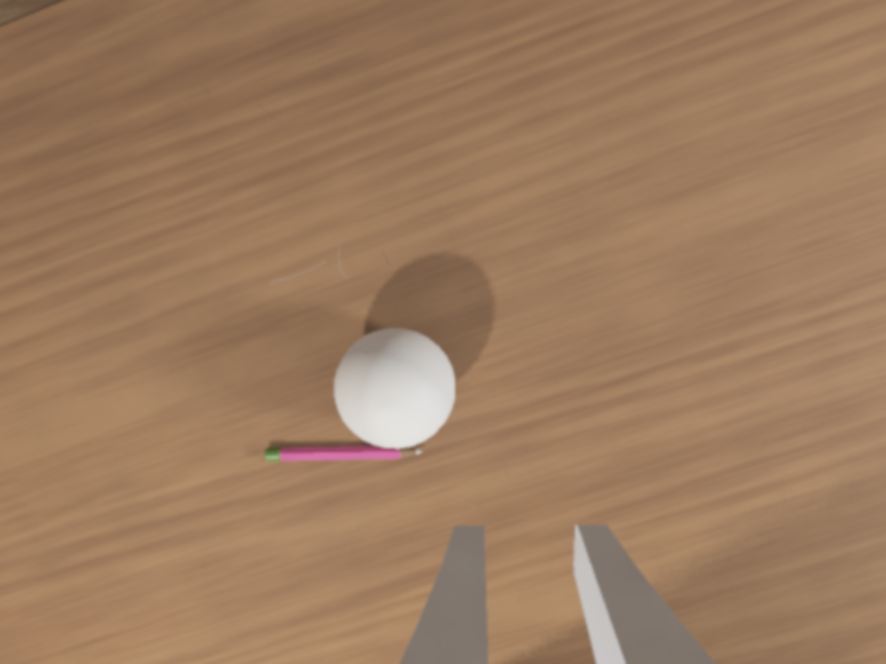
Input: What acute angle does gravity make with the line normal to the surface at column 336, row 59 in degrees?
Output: 0
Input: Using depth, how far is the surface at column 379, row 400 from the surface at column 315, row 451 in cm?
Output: 10
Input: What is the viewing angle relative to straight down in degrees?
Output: 14
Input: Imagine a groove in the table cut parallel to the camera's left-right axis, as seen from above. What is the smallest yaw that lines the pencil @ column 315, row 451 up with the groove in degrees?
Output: 1
